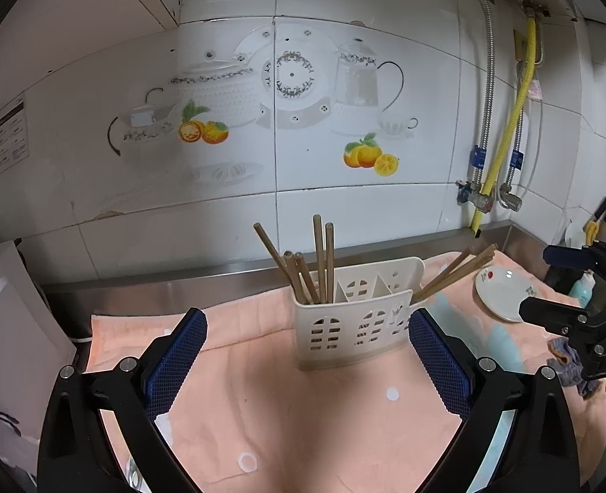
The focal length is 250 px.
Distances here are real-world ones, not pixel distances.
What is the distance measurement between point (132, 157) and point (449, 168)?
526mm

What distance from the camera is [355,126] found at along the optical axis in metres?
0.328

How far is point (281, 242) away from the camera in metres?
0.396

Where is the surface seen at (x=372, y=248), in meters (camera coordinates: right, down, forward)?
(0.121, 0.003, 0.429)

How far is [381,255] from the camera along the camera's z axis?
1.416ft

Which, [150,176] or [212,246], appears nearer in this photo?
[150,176]

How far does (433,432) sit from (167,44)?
611 mm

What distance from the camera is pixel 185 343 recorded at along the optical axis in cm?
8.8

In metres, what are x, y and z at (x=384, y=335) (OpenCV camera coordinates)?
(0.118, 0.130, 0.338)

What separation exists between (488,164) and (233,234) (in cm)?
54.0

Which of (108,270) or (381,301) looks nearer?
(381,301)

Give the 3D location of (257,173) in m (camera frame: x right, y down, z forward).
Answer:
(-0.062, -0.098, 0.329)

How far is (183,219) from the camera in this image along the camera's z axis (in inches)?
13.07

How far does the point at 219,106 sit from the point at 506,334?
625 mm

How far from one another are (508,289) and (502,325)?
4.72 inches

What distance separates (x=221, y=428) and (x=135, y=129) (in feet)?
1.327

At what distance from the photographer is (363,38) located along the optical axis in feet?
0.841

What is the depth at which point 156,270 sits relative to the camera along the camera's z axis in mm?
358

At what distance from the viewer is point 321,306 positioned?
10.85 inches

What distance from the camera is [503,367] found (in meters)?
0.299
